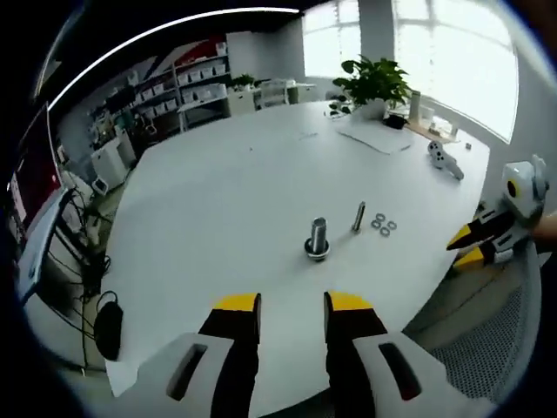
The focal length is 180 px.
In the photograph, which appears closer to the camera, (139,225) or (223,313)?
(223,313)

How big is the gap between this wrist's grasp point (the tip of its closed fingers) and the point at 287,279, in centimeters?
12.5

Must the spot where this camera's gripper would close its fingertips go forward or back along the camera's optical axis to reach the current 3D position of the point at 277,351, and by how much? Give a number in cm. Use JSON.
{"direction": "forward", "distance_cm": 4.5}

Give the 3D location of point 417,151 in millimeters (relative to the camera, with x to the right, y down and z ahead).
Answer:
(476, -222, 527)

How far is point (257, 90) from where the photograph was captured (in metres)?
2.49

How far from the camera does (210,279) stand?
0.24 meters

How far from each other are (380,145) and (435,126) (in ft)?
2.10

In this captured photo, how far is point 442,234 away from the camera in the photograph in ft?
0.86

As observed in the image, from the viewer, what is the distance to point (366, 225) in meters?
0.30

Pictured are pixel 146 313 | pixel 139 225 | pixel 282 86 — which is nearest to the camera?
pixel 146 313

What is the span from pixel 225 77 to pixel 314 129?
15.602ft

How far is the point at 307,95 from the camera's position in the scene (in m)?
2.68

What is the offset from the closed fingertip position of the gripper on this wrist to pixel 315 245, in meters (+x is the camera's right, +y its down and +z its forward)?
(0.040, -0.005, 0.119)

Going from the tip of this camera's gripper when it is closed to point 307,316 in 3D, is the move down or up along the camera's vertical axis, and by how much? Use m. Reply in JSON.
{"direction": "down", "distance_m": 0.080}

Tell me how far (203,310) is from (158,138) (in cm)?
461.1

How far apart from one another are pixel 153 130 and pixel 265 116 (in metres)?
4.10

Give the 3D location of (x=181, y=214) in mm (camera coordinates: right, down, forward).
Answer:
(-232, 7, 354)

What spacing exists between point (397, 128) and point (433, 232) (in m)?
0.66

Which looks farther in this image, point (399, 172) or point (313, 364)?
point (399, 172)

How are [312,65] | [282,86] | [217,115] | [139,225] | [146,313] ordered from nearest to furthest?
[146,313] < [139,225] < [282,86] < [312,65] < [217,115]

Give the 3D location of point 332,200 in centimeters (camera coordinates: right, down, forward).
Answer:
(8.7, -2.1, 35.4)

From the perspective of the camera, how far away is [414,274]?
21.9 cm

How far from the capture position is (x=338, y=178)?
40.7 centimetres

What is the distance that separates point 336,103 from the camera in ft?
2.44

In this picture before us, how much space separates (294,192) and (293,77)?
4830 millimetres

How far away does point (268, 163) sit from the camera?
0.48 meters

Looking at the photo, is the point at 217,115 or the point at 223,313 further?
the point at 217,115
